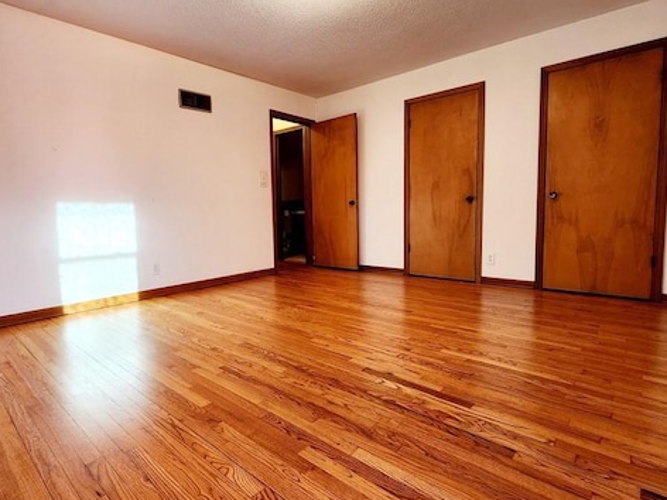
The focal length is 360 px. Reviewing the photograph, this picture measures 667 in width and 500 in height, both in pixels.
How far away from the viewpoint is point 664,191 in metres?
3.34

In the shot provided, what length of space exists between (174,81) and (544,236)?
407 centimetres

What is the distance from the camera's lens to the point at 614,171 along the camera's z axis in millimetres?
3506

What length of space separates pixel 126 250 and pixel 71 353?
1426mm

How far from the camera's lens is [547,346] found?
2330 mm

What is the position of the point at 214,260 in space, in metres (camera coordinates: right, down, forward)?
(-1.43, 0.12, 4.11)

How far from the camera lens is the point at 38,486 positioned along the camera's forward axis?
1.05 m

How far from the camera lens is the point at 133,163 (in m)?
3.30

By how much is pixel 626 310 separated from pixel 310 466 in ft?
10.1

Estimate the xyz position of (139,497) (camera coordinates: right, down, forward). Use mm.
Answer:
(-590, 745, 1036)

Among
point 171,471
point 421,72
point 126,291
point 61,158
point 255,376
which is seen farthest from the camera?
point 421,72

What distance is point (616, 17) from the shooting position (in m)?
3.37

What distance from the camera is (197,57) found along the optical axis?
3.65 meters

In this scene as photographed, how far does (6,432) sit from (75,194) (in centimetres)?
225

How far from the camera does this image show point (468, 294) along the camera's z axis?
3707mm

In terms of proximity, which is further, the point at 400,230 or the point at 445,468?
the point at 400,230

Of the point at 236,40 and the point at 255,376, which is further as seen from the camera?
the point at 236,40

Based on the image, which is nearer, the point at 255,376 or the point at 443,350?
the point at 255,376

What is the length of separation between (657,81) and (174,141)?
14.2 ft

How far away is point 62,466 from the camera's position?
3.74ft

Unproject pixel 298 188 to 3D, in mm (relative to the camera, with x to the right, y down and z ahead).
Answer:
(-768, -1272, 7359)

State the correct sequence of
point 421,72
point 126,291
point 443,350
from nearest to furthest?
1. point 443,350
2. point 126,291
3. point 421,72

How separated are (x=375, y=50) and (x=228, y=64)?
5.28 ft
